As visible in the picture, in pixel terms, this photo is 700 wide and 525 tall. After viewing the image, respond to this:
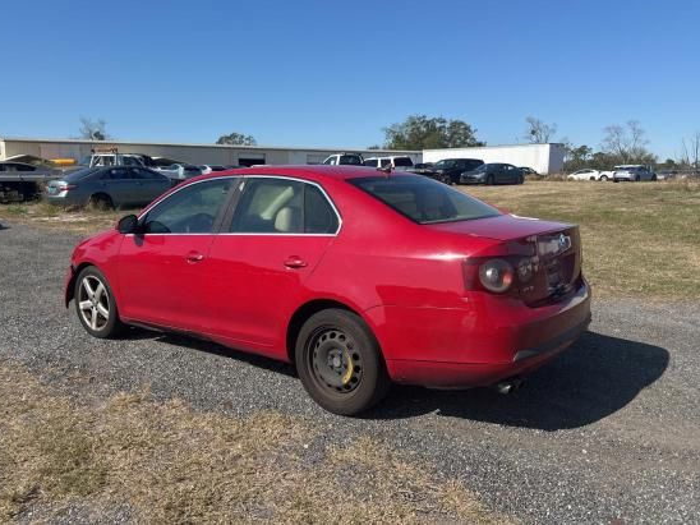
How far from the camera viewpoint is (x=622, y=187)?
32138mm

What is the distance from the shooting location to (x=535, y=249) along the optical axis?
146 inches

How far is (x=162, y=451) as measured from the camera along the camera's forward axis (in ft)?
11.6

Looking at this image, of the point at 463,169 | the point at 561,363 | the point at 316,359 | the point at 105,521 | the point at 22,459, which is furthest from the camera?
the point at 463,169

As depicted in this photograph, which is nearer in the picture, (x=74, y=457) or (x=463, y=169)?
(x=74, y=457)

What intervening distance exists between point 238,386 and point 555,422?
216 centimetres

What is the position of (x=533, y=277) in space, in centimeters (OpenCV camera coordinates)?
(106, 9, 367)

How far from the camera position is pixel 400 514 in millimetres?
2926

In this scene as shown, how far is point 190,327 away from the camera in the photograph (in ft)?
15.8

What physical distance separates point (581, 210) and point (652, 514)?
17.6 m

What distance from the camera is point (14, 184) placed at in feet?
73.4

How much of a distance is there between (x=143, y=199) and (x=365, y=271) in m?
18.2

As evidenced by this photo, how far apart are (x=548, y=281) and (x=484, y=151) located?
6580 cm

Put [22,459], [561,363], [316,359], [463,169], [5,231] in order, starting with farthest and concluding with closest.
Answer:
[463,169] > [5,231] > [561,363] > [316,359] > [22,459]

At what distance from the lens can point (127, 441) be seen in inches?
144

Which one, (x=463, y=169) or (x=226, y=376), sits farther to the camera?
(x=463, y=169)

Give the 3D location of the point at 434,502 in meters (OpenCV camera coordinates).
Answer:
(0.41, 1.15, 3.03)

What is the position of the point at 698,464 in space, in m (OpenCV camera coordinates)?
(1.87, 1.08, 3.39)

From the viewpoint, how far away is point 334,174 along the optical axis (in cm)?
438

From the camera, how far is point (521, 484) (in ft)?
10.5

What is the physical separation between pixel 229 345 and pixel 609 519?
108 inches

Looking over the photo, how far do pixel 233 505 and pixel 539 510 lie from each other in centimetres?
144
